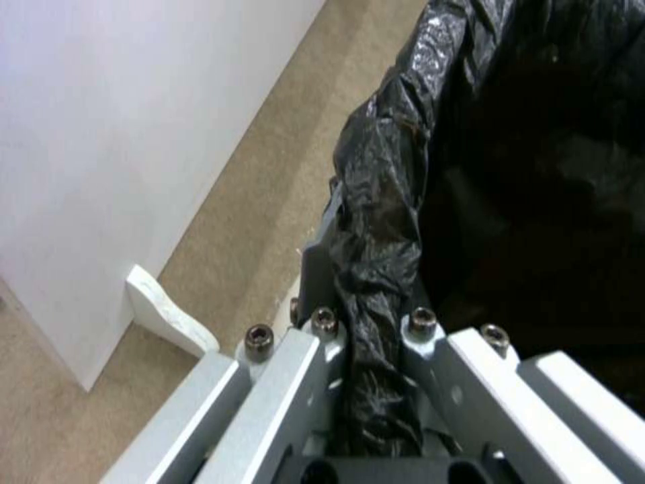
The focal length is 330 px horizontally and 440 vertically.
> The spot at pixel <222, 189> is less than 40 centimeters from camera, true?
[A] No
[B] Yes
A
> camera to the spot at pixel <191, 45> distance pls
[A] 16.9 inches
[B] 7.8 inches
A
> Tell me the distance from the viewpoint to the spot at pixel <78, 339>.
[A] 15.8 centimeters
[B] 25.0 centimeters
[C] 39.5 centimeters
C
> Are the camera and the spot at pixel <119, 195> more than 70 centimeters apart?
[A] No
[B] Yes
A
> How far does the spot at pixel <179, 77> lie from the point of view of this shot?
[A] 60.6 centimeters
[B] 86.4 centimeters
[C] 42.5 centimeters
C
